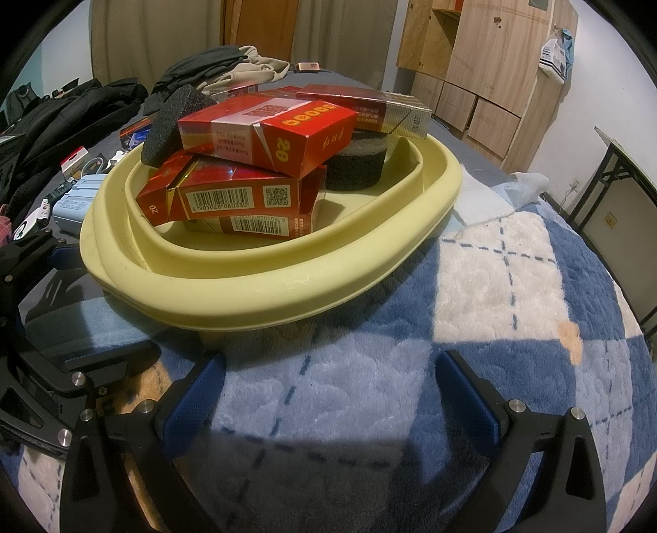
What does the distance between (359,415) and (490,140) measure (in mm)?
1916

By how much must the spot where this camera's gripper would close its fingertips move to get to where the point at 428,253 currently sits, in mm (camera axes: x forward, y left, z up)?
(17, -58, 54)

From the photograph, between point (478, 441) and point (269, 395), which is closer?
point (478, 441)

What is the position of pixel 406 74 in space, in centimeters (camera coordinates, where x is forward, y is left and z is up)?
(155.7, -64.2, 176.7)

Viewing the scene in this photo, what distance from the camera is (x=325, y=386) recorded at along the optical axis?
0.333 feet

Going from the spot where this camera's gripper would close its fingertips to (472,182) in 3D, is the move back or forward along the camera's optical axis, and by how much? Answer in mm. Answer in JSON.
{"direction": "forward", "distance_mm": 74}

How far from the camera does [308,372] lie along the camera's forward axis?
105 mm

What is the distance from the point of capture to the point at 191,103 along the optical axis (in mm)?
142

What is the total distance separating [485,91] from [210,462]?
2018 millimetres

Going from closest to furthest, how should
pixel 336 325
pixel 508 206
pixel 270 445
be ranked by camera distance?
pixel 270 445
pixel 336 325
pixel 508 206

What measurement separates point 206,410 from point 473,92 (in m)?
2.038

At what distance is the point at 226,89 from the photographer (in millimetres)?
351

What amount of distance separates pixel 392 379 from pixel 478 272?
89mm

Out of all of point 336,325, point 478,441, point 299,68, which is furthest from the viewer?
point 299,68

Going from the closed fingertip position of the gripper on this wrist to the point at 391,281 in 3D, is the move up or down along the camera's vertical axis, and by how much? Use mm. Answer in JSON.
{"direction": "up", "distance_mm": 37}

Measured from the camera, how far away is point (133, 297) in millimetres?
79

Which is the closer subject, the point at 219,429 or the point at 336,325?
the point at 219,429

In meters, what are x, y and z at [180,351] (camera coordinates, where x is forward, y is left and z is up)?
(0.109, 0.076, -0.035)

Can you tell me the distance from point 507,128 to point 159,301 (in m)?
1.904

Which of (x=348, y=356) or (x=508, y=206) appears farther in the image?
(x=508, y=206)

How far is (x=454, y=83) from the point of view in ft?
4.134

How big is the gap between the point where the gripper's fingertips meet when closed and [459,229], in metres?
0.119

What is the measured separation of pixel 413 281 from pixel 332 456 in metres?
0.099

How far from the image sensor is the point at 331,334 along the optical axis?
0.385 feet

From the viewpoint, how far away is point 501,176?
0.758 feet

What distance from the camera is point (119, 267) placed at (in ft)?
0.272

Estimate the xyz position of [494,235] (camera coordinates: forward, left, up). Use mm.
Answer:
(157, -119, 34)
